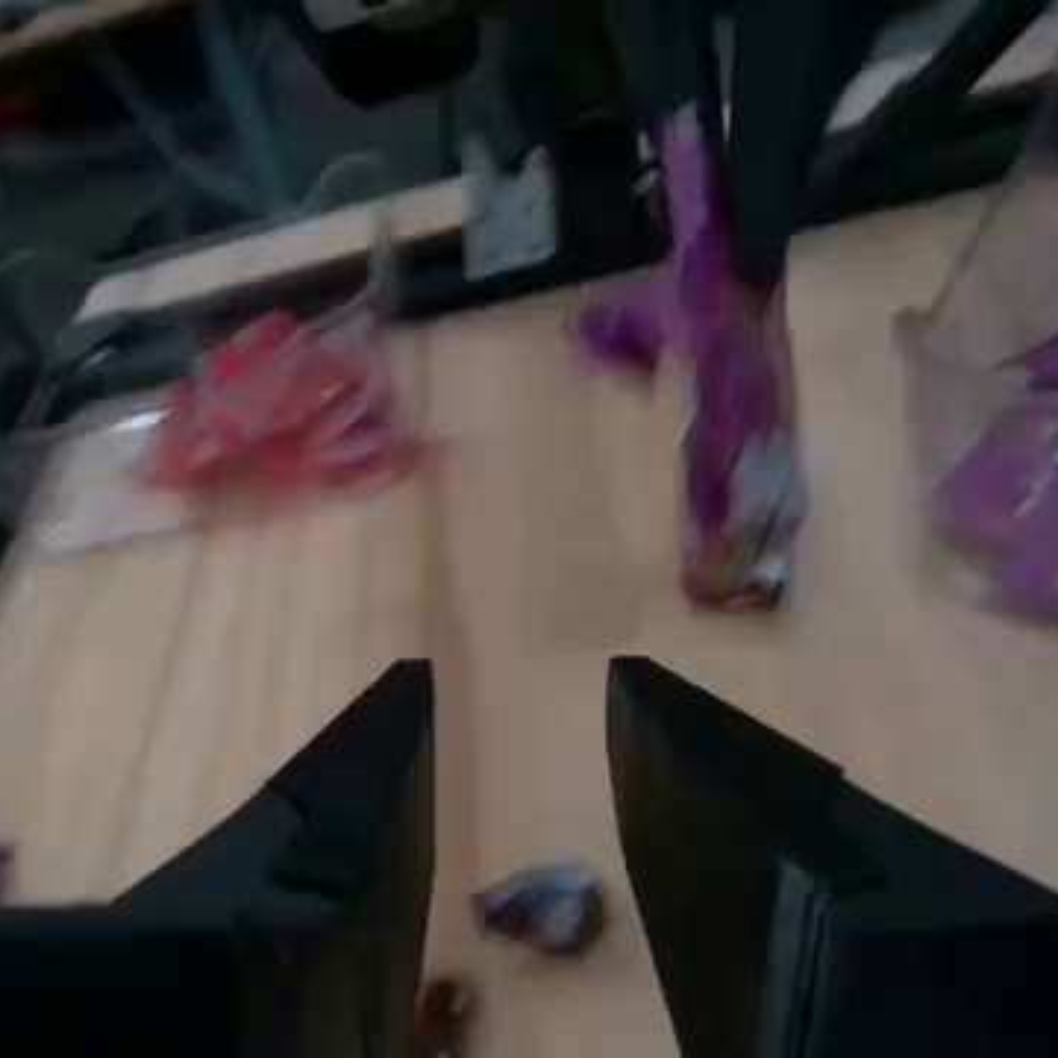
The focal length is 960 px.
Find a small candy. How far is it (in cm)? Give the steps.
Position in the image: (542, 909)
Edge pixels: (474, 909), (603, 909)
Apparent size = 603 − 474 = 129 px
Actual size ≈ 3.9 cm
Depth = focal length × actual size / apparent size = 960 × 3.9 / 129 = 29.0 cm
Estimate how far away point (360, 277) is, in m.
0.62
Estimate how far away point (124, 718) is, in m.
0.42
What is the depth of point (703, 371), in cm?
14.4
